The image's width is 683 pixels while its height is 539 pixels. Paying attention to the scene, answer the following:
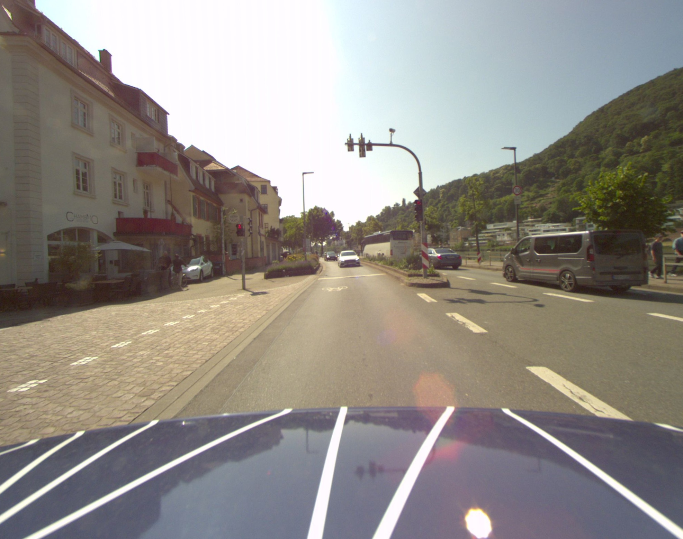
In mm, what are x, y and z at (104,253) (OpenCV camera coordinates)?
(-13219, -887, 17674)

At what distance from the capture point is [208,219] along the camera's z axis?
2899cm

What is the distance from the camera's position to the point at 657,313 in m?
7.42

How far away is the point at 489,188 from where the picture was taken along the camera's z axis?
2483 cm

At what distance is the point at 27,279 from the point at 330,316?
44.7 feet

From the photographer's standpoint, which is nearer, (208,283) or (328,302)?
(328,302)

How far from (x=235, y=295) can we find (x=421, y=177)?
28.8 feet

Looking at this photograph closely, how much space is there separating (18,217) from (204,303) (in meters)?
9.19

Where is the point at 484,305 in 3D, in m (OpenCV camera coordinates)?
(3.83, 0.94, 8.49)

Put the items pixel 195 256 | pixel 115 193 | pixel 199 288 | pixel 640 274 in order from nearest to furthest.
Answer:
pixel 640 274, pixel 199 288, pixel 115 193, pixel 195 256

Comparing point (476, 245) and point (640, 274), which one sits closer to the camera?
point (640, 274)

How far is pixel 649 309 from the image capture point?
783cm

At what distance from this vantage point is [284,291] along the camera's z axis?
13.1 meters

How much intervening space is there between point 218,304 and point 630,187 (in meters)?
17.6

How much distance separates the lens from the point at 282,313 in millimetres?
8548

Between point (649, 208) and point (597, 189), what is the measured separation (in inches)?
81.8

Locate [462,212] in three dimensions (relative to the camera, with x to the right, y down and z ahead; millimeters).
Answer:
(10211, -4851, 26343)

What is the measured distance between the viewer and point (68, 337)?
680 centimetres

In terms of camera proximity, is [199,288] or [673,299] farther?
[199,288]

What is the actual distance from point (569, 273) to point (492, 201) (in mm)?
17510

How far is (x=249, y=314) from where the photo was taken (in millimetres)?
8590

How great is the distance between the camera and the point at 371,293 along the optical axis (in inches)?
444

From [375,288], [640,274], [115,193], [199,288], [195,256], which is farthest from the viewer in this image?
[195,256]
